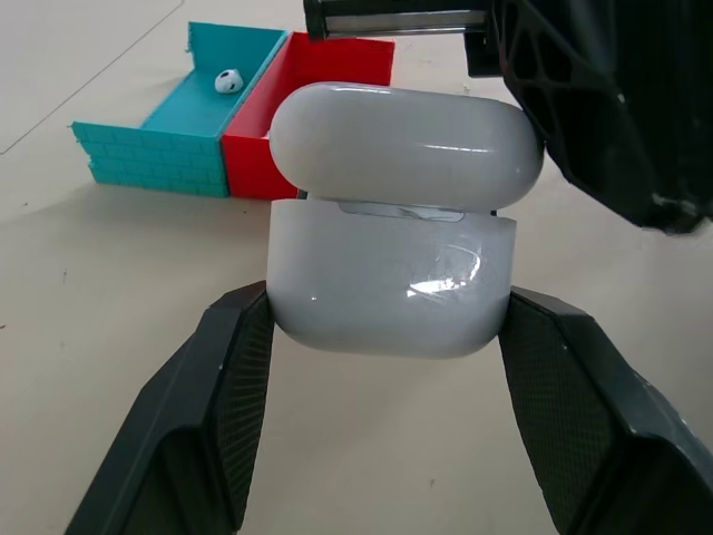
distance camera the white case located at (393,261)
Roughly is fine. 8 centimeters.
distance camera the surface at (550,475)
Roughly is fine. 7 centimeters.
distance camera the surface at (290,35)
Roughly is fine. 34 centimeters.
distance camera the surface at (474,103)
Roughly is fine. 8 centimeters.
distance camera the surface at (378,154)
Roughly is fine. 8 centimeters.
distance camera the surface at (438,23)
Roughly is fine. 11 centimeters.
